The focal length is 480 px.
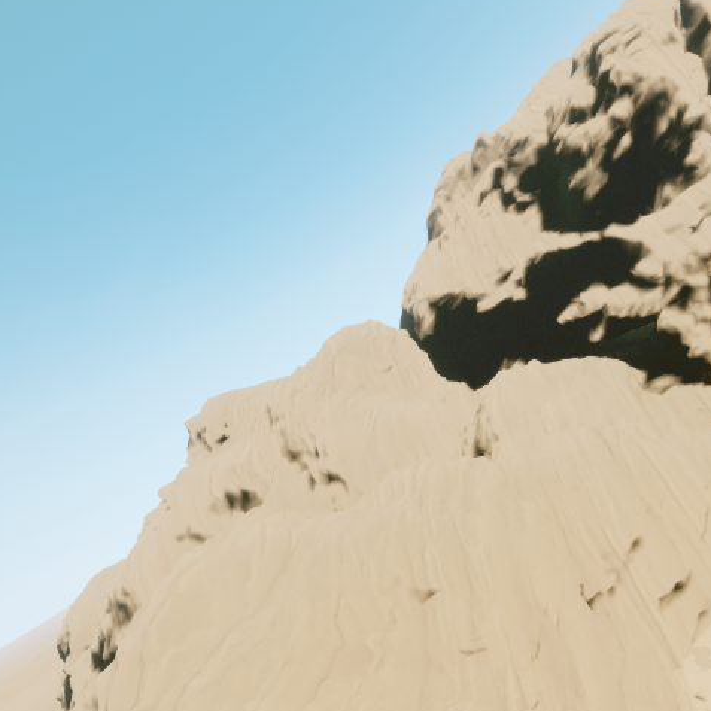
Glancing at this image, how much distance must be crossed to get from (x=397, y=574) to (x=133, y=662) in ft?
41.0

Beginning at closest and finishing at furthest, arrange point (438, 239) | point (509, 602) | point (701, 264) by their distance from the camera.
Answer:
1. point (509, 602)
2. point (701, 264)
3. point (438, 239)

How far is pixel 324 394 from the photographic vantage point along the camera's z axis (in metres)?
48.0

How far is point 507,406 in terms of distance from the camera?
3807cm

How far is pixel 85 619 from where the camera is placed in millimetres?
60432

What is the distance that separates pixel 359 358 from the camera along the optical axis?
53.2 m

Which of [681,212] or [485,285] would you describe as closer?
[681,212]

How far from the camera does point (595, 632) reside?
948 inches

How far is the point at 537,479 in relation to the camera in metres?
29.9

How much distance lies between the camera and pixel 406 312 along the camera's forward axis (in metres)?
60.4

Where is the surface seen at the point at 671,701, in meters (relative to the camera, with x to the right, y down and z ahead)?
(13.42, 14.56, 21.75)

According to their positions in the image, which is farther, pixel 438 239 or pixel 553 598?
pixel 438 239

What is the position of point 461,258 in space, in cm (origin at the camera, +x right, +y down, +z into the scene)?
(1207, -1120, 5378)

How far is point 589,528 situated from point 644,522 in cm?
278

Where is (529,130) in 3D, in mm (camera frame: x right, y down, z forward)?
(18913, -24500, 50011)

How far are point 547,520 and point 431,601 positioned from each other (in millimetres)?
7560

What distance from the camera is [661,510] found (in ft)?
91.4

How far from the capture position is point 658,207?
134 ft

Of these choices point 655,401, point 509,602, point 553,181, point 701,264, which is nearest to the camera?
point 509,602

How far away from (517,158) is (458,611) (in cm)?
4601

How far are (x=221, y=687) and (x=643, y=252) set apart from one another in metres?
42.1

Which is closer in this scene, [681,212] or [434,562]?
[434,562]

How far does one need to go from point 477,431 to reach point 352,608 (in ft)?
65.5
